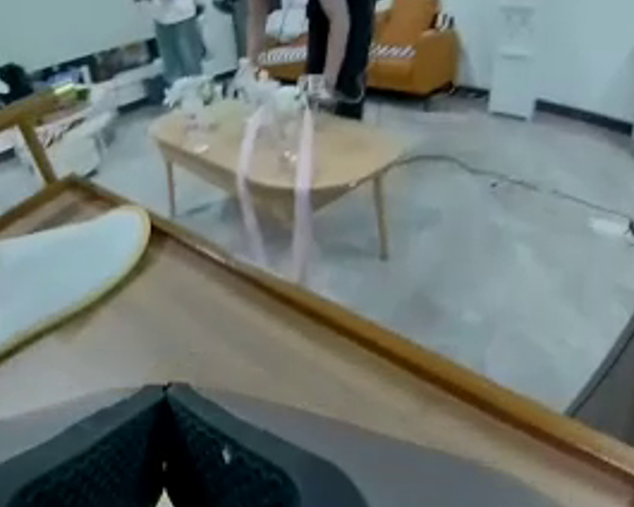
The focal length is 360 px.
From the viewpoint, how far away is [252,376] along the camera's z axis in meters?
0.22

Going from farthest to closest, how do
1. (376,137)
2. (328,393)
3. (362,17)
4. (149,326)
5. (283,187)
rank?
(362,17) → (376,137) → (283,187) → (149,326) → (328,393)

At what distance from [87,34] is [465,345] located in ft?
11.74

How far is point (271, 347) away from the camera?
234 millimetres

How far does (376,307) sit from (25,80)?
118.00 inches

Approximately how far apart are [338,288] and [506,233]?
728mm

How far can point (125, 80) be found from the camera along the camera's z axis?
2.83 meters

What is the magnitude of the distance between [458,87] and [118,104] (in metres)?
2.93

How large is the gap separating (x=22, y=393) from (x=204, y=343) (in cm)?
14.0

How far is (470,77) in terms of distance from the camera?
2.72 m

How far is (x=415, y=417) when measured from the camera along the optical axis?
0.20 metres

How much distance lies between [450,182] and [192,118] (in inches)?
49.63

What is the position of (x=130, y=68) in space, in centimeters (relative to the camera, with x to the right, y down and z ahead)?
(-171.9, -185.3, 293.7)

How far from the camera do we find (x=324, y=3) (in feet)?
3.71

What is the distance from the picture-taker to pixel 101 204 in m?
0.37

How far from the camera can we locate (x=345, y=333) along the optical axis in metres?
0.23

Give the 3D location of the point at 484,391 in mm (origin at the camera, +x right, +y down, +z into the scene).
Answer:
(90, 70, 194)

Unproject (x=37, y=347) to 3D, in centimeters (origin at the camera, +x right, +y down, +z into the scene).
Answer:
(-20.9, 8.3, 22.2)

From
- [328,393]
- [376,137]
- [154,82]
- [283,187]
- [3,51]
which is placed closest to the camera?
[328,393]

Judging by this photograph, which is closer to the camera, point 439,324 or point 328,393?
point 328,393

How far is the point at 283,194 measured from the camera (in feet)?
2.88

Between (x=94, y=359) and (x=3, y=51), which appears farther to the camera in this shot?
(x=3, y=51)
